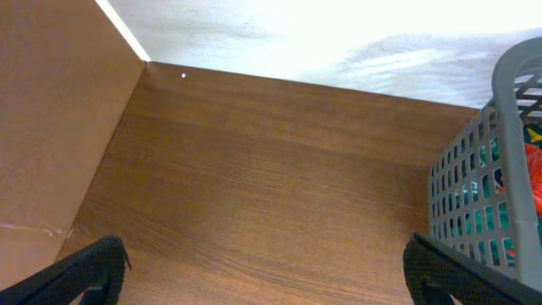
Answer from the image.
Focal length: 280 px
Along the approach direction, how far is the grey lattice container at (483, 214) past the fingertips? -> 16.2 cm
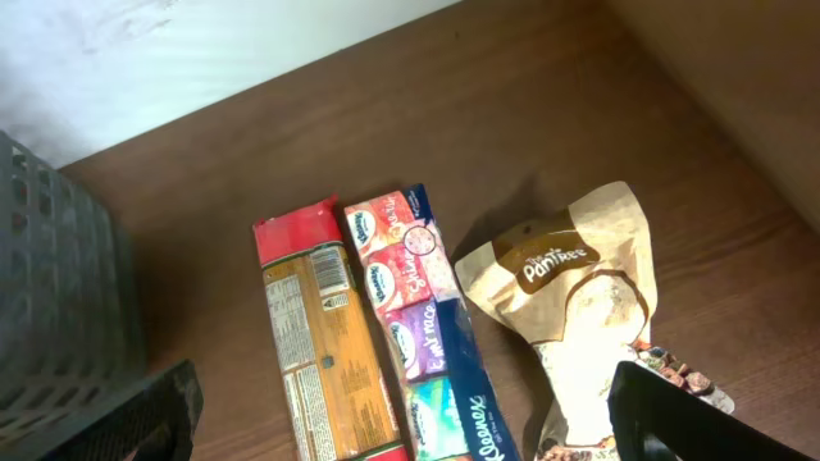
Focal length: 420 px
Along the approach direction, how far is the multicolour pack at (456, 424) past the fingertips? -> 12.8 cm
